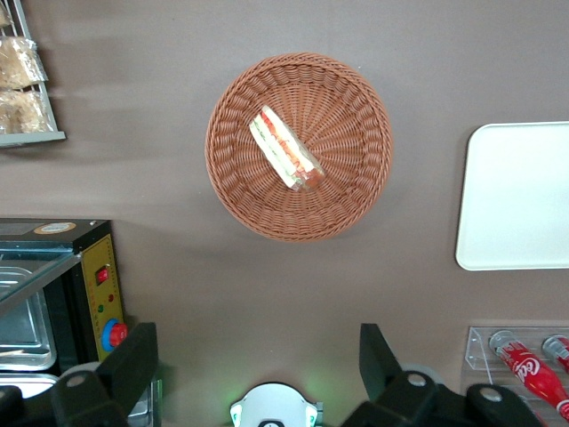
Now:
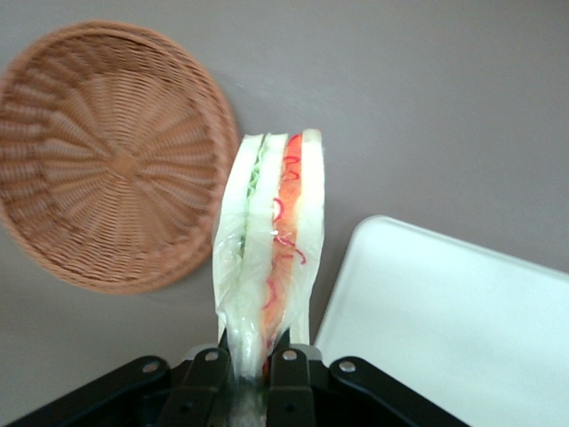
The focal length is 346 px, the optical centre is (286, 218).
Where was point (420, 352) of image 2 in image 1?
[533, 210]
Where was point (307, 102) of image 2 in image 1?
[410, 62]
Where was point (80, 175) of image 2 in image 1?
[267, 170]
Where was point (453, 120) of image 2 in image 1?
[522, 35]
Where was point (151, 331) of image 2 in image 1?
[341, 259]
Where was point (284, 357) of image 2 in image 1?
on the gripper
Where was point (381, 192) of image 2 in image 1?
[479, 108]
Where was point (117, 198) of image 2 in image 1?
hidden
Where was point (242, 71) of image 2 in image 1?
[358, 56]
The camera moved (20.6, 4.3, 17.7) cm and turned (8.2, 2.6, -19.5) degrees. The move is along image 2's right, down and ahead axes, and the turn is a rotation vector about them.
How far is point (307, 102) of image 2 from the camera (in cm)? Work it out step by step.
In image 1: (410, 62)
Lens distortion: small
Corrected for the turn = (410, 62) rotated by (-8.2, -2.6, 19.5) degrees = (422, 163)
Parallax in x = 422 - 307 = 115 px
Pixels from centre = 422 - 286 = 136 px
Depth = (focal length * move right - pixels from centre * move ahead) / parallax = (346 * 20.6 - 136 * 17.7) / 115 = (7127.6 - 2407.2) / 115 = 4720.4 / 115 = 41.0 cm
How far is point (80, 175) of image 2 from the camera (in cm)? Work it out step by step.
In image 1: (267, 170)
Lens distortion: small
Corrected for the turn = (267, 170) rotated by (-8.2, -2.6, 19.5) degrees = (260, 213)
Parallax in x = 260 - 80 = 180 px
Pixels from centre = 260 - 286 = -26 px
Depth = (focal length * move right - pixels from centre * move ahead) / parallax = (346 * 20.6 - (-26) * 17.7) / 180 = (7127.6 - (-460.2)) / 180 = 7587.8 / 180 = 42.2 cm
